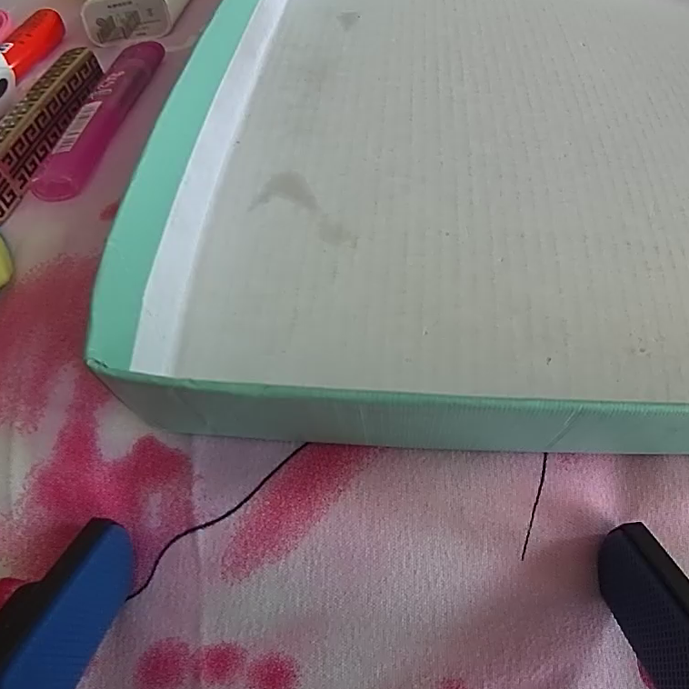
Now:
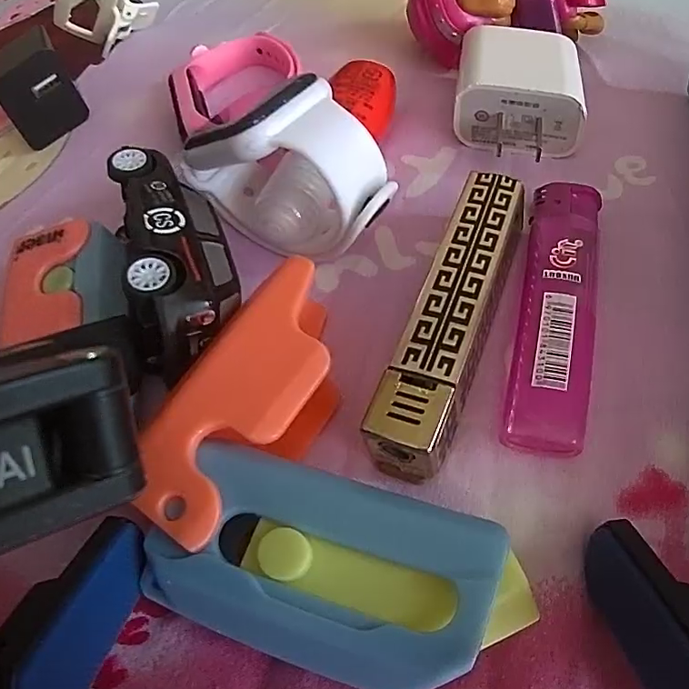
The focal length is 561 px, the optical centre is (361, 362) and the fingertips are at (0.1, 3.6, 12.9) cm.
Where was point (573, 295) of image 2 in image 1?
[101, 101]
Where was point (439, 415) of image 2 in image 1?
out of view
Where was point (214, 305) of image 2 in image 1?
out of view
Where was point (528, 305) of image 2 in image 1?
[74, 113]
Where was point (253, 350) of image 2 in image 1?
out of view
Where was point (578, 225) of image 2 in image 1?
[130, 64]
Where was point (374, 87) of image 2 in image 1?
[38, 23]
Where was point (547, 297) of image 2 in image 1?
[84, 106]
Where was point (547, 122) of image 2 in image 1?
[142, 12]
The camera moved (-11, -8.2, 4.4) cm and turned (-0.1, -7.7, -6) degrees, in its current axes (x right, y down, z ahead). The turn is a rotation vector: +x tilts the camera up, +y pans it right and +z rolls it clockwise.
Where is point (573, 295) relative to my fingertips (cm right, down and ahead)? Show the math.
Same point in image 1: (101, 101)
Lens distortion: too large to triangulate
Depth by eye ~ 13.0 cm
Right of the camera ~ 5.2 cm
Down from the camera ~ -1.6 cm
From the fingertips = (right, down, depth) - fingertips = (5.2, -1.6, 13.0) - (0.1, 3.6, 12.9) = (5.1, -5.2, 0.1) cm
Is that point where the fingertips would close? no
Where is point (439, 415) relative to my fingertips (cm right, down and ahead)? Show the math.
Same point in image 1: out of view, so can't triangulate
Depth by eye ~ 11.1 cm
Right of the camera = (x - centre x) * depth / focal length = (439 - 361) * 11.1 / 561 = 1.5 cm
Down from the camera = (y - centre y) * depth / focal length = (415 - 362) * 11.1 / 561 = 1.0 cm
From the fingertips = (right, down, depth) - fingertips = (1.5, 1.0, 11.1) - (0.1, 3.6, 12.9) = (1.4, -2.6, -1.8) cm
Is that point where the fingertips would close? no
